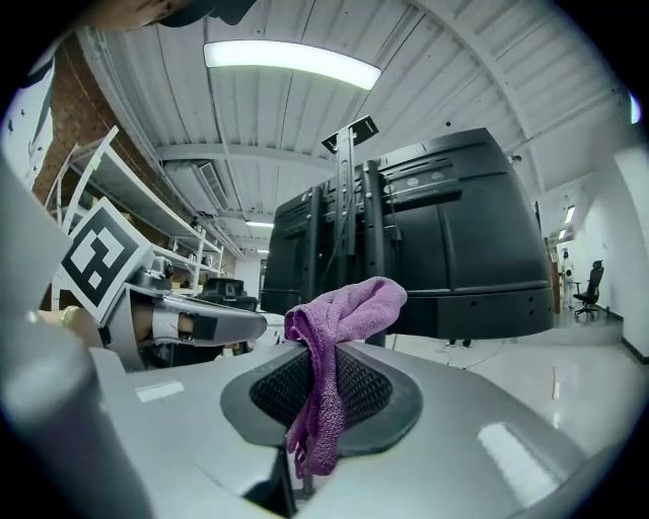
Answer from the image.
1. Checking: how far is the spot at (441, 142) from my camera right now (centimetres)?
40.3 centimetres
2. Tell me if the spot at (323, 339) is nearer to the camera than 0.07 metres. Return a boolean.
False
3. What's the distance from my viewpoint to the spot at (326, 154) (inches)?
73.9 inches
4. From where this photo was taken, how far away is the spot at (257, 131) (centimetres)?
143.5 centimetres
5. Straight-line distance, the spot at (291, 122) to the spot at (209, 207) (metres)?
2.181 metres
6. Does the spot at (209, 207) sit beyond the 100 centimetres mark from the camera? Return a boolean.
True
